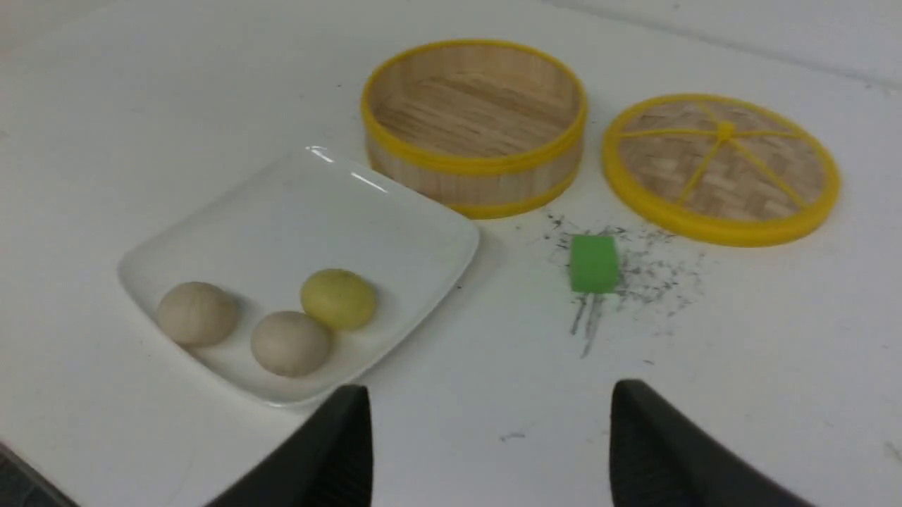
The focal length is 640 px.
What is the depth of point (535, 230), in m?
0.577
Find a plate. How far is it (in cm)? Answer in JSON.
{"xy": [296, 204], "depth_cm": 59.9}
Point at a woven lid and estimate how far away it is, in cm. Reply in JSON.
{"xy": [719, 169], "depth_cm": 58.4}
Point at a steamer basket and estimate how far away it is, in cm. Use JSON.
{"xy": [473, 166], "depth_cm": 55.0}
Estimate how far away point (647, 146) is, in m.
0.619
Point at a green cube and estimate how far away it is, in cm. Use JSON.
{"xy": [594, 264], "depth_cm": 50.0}
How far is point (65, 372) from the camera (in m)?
0.476
